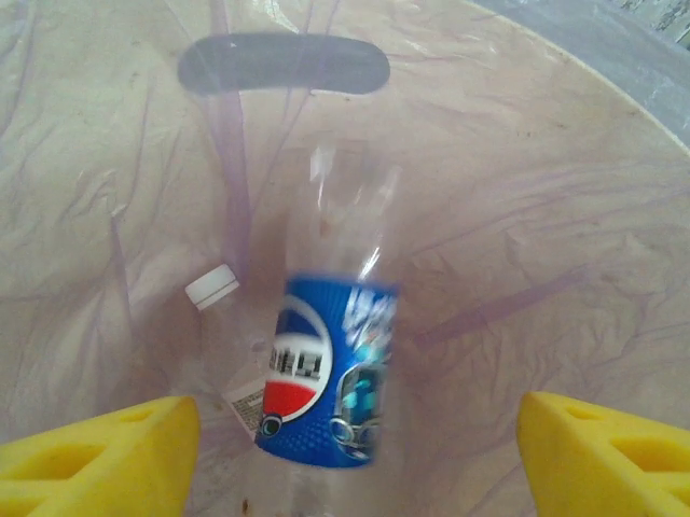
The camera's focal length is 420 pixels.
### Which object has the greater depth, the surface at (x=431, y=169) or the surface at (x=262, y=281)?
The surface at (x=262, y=281)

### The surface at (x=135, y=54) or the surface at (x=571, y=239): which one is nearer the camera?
The surface at (x=135, y=54)

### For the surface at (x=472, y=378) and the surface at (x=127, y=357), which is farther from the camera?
The surface at (x=472, y=378)

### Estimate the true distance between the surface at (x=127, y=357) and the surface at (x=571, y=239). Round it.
Approximately 24cm

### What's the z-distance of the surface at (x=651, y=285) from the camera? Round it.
Approximately 16cm

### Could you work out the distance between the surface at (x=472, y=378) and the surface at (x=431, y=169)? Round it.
Approximately 14cm

